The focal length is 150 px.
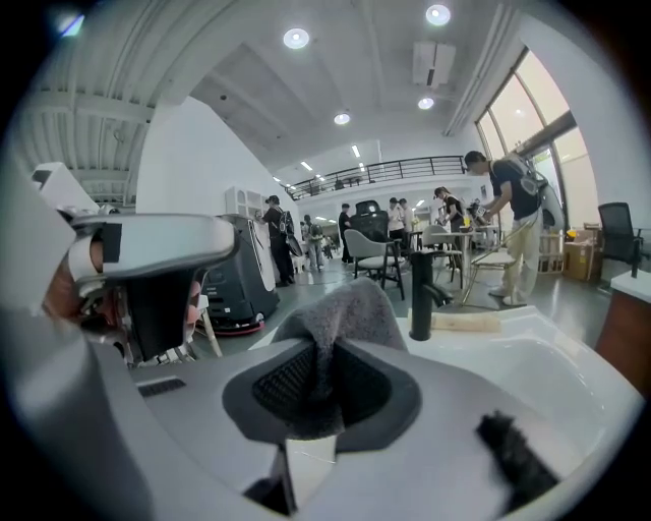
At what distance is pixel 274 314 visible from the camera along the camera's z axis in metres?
1.551

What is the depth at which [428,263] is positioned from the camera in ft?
0.804

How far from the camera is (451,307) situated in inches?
45.06

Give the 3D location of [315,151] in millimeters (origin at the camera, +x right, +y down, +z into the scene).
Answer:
(-549, -4820, 5746)

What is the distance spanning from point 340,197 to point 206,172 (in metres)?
4.691

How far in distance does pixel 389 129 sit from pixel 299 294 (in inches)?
267.69

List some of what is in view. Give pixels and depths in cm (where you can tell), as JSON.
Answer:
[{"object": "black faucet", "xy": [419, 296], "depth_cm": 25.8}, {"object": "bare basin", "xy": [554, 379]}, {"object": "towel", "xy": [346, 317]}]

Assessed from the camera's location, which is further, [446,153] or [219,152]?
[446,153]

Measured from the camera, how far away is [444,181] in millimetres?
4316

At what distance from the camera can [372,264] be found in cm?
150.7

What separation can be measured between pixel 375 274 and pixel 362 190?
4.394 m

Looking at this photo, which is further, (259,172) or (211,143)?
(259,172)

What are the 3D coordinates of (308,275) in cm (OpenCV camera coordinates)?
(-44.1, 28.0, 337.3)

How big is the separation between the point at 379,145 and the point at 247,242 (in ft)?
21.345

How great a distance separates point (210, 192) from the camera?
2.004 m

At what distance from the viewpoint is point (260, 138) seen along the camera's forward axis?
17.461 feet

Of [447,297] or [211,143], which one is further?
[211,143]

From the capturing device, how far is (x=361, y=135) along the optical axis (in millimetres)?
5037
